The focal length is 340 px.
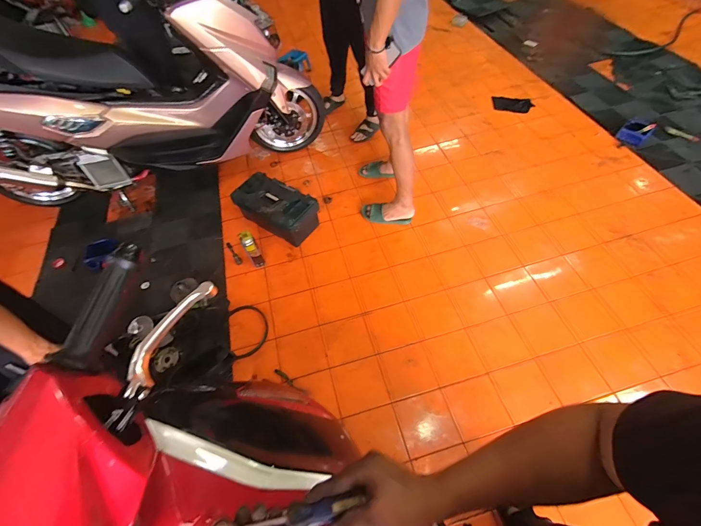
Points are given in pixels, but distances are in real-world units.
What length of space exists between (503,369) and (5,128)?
250.8 centimetres

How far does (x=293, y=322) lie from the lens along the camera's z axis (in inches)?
59.81

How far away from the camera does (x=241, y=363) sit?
1437mm

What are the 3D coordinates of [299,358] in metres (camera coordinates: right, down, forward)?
(-0.220, 0.409, 1.438)

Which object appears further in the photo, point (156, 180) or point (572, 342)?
point (156, 180)

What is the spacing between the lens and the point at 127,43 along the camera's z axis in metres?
1.754

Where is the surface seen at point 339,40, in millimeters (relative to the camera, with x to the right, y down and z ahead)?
(-69, -1366, 2056)

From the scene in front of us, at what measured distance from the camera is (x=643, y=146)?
2016 millimetres

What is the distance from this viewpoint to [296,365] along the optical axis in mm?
1422

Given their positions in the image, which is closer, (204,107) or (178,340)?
(178,340)

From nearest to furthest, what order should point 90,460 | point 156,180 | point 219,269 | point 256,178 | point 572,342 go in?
point 90,460 → point 572,342 → point 219,269 → point 256,178 → point 156,180

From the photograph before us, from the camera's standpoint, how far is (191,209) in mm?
2289

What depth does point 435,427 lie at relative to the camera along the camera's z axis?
1219 mm

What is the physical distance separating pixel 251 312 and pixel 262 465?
1166 millimetres

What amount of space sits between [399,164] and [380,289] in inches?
24.00

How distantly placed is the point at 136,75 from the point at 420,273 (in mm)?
1682

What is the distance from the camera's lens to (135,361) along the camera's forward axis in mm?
330

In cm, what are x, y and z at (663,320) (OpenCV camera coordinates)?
(127.0, 23.3, 136.0)

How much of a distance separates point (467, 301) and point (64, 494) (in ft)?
4.999

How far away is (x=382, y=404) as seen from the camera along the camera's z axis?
1.305 meters

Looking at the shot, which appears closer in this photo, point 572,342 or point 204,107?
point 572,342

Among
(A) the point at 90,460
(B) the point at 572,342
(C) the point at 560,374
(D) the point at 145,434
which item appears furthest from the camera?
(B) the point at 572,342

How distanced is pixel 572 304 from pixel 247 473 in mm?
1520
